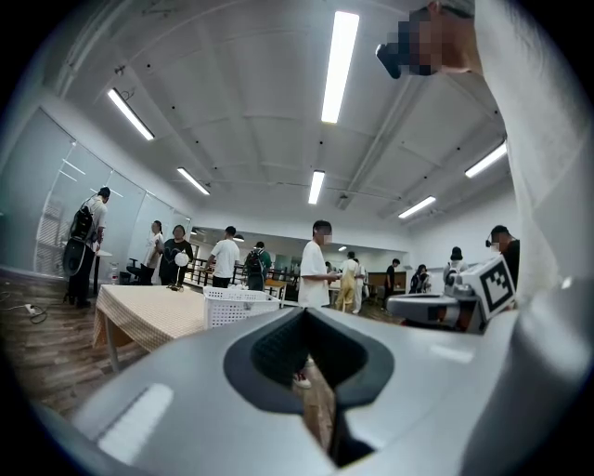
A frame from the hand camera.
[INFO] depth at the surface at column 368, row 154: 2.35 m.
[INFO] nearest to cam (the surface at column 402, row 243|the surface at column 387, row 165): The surface at column 387, row 165.
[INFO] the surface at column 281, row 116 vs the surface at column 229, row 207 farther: The surface at column 229, row 207.
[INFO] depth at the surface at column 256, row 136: 2.54 m.
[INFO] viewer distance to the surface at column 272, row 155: 3.10 m.
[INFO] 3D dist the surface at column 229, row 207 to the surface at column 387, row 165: 4.74 m.
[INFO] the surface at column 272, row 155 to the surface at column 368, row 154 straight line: 2.17 m.
